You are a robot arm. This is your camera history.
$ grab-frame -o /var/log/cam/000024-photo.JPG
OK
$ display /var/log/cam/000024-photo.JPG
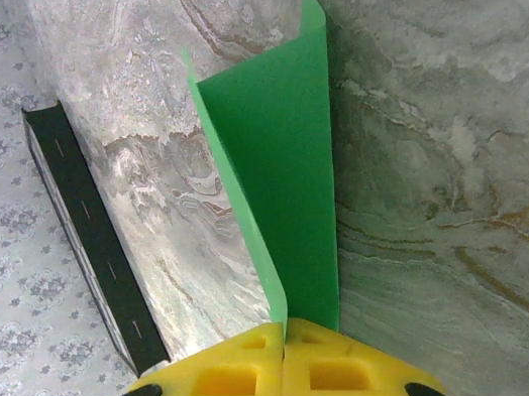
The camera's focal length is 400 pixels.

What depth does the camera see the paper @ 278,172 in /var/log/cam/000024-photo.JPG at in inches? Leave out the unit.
4.0
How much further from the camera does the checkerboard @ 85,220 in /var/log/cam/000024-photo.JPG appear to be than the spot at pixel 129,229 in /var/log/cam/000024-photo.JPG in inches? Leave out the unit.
2.6
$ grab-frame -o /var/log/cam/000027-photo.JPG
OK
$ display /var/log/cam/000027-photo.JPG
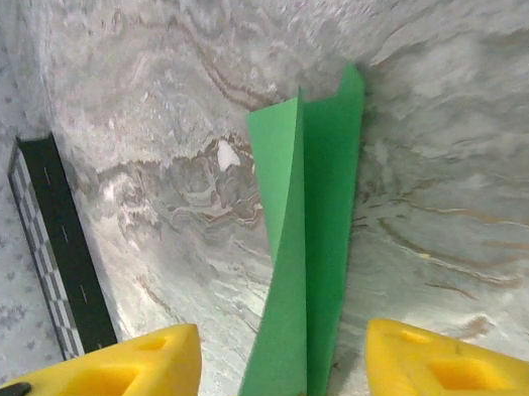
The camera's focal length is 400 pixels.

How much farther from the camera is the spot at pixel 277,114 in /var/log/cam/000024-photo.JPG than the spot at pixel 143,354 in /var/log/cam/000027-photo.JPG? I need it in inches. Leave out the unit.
0.9
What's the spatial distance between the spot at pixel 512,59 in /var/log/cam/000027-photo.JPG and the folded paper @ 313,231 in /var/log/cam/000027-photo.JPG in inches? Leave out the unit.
4.1
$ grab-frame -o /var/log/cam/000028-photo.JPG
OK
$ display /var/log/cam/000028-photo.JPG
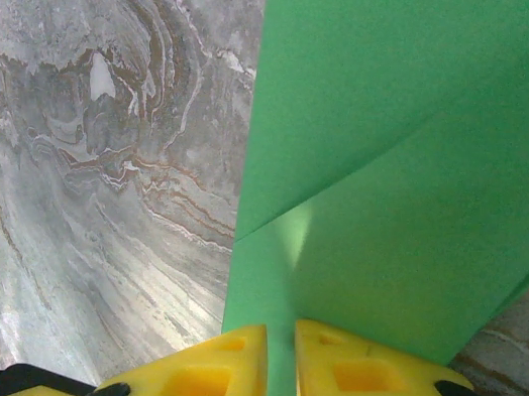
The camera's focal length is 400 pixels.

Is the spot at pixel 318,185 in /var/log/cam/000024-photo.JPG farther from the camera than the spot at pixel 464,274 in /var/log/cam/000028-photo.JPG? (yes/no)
Yes.
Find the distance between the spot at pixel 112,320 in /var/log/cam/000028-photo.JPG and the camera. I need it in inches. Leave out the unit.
7.1
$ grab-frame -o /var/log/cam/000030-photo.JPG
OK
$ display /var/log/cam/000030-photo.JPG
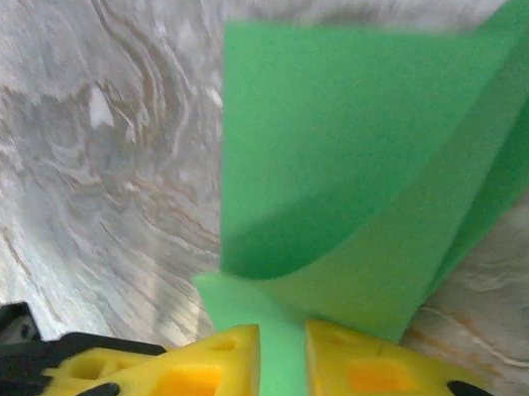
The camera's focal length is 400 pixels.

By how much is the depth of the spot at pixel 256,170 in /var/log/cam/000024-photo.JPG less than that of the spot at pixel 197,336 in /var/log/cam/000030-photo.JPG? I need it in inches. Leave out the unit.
1.9
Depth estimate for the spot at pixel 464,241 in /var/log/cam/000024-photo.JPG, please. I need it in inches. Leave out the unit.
3.6
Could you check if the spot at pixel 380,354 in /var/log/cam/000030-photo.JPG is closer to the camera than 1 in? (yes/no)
No.
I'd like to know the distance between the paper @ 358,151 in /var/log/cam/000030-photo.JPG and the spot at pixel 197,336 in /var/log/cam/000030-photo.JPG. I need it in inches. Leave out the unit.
4.2
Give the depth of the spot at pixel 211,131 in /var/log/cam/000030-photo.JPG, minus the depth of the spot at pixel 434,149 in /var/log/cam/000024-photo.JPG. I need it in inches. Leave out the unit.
1.3
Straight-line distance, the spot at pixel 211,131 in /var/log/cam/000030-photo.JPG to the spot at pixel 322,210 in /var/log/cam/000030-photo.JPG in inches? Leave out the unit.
2.1
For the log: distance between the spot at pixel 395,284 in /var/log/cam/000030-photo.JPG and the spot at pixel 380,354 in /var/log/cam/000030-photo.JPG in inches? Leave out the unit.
0.5
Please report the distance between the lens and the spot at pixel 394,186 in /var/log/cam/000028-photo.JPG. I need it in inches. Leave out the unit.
2.7
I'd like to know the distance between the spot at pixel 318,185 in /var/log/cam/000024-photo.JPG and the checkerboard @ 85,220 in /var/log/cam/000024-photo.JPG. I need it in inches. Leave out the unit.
17.5
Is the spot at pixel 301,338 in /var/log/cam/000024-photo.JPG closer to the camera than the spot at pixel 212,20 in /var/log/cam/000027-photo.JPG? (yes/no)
Yes.
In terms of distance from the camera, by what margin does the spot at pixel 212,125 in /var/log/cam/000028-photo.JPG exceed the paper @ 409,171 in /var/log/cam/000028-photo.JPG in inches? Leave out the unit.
1.6
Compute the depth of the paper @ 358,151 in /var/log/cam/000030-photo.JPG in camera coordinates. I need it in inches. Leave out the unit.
2.9
